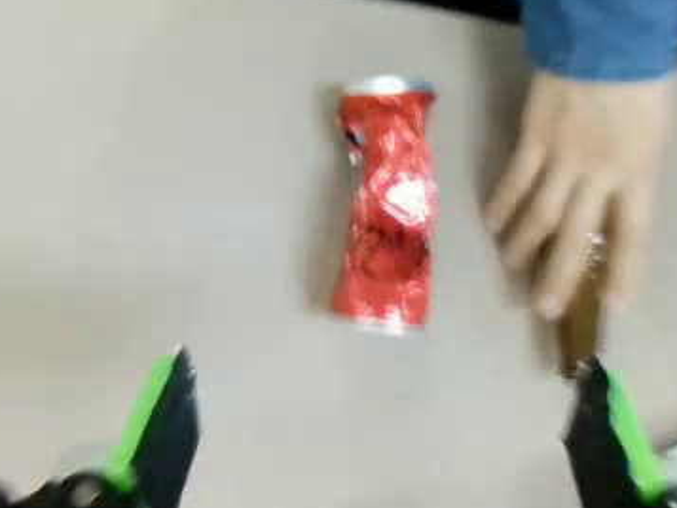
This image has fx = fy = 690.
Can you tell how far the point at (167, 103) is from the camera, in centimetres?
Depth: 33.6 cm.
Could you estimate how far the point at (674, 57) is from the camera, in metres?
Estimated at 0.350 m.
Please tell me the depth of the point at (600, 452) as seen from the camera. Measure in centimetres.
The camera is 11.8 cm from the point at (600, 452).
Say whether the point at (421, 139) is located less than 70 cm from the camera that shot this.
Yes
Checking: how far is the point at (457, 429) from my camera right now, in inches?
16.2 in from the camera.
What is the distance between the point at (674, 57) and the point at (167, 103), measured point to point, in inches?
Roughly 11.1 in.
